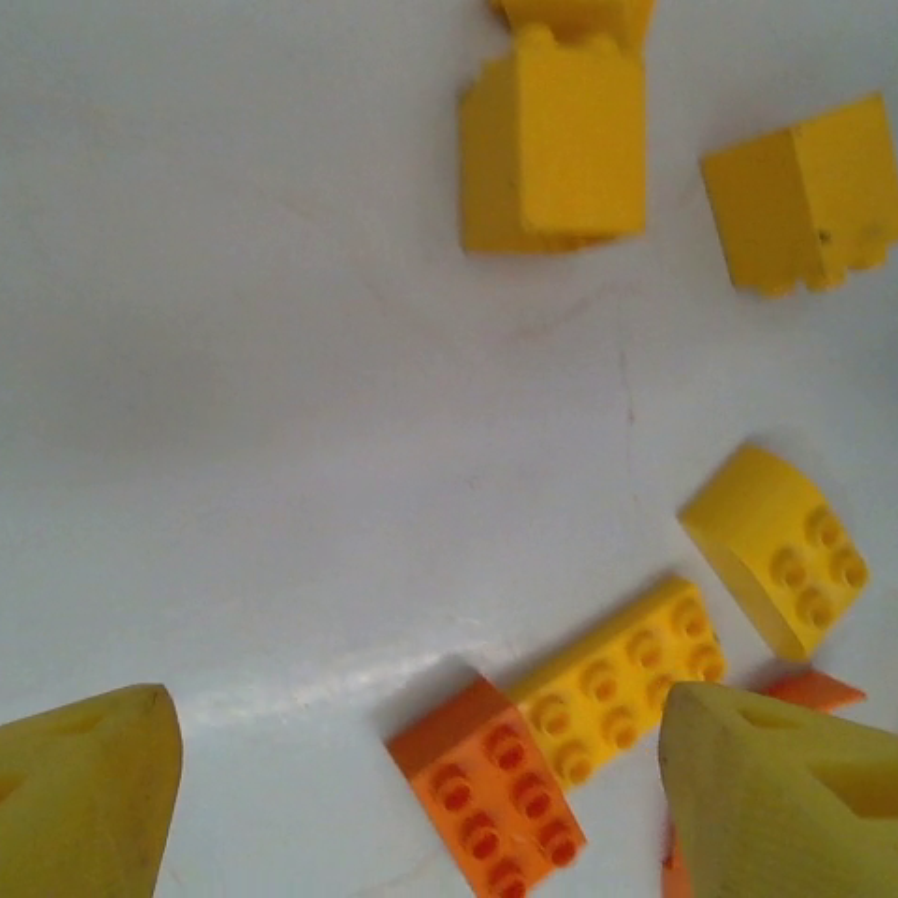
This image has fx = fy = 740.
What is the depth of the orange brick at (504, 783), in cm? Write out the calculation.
Real size: about 3.1 cm
Endpoints: (435, 825), (544, 760)
Size in pixels = sqrt((544 - 435)^2 + (825 - 760)^2) = 127 px
Distance from the camera = focal length * real size / size in pixels = 740 * 3.1 / 127 = 18.1 cm
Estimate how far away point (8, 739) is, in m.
0.076
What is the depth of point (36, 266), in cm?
15.1
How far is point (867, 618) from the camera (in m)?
0.246
